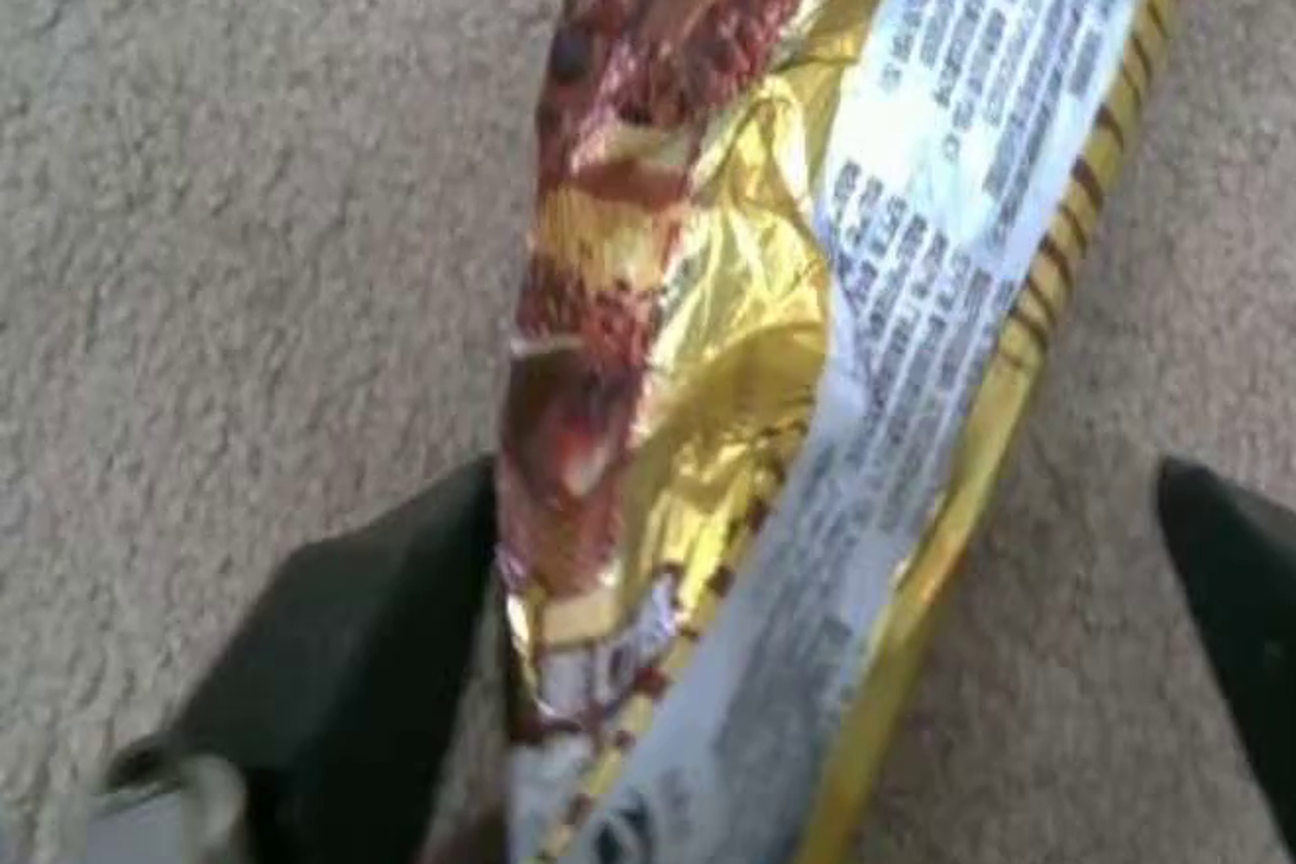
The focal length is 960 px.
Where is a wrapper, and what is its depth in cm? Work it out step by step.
Position in the image: (866, 20)
Edge pixels: (515, 348), (974, 520)
Apparent span = √((974 − 515)² + (520 − 348)²) = 490 px
Actual span ≈ 5.4 cm
Distance from the camera = focal length × actual span / apparent span = 960 × 5.4 / 490 = 10.6 cm
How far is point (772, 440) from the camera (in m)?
0.100
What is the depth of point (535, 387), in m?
0.108
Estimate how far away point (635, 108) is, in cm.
10.9
